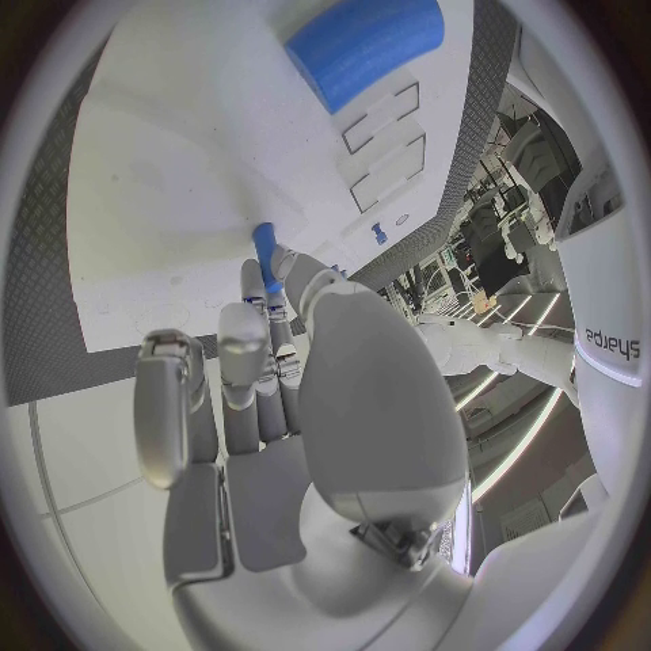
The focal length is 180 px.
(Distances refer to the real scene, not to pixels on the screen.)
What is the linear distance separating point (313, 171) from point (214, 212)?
0.222ft

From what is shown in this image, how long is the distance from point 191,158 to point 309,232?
0.118 metres

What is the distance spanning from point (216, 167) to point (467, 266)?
3701 mm

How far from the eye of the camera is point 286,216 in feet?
0.434

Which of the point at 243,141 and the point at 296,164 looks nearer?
the point at 243,141

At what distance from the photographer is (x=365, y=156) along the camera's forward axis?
0.348ft

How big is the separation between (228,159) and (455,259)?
3.695m

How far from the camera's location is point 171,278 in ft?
0.386

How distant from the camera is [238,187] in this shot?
0.296 feet

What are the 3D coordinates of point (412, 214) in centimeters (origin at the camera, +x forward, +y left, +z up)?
(22.9, -13.7, 12.8)

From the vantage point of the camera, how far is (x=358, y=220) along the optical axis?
0.184m

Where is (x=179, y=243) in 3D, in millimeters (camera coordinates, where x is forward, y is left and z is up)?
(97, 94, 43)

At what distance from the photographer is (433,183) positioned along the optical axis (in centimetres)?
17.4

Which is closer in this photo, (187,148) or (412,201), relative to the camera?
(187,148)

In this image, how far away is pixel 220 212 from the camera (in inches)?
3.83

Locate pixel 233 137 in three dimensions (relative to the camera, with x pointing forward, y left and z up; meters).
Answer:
(0.064, 0.041, 0.072)

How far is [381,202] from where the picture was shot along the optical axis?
17.1cm

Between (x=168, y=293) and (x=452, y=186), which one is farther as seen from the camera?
(x=452, y=186)

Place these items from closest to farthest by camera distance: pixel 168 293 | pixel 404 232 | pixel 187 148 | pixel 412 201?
pixel 187 148 → pixel 168 293 → pixel 412 201 → pixel 404 232

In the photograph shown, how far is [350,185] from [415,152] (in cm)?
5.6

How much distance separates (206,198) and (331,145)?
0.260 feet

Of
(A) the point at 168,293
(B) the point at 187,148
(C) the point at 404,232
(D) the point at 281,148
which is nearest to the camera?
(B) the point at 187,148

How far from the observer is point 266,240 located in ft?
0.397
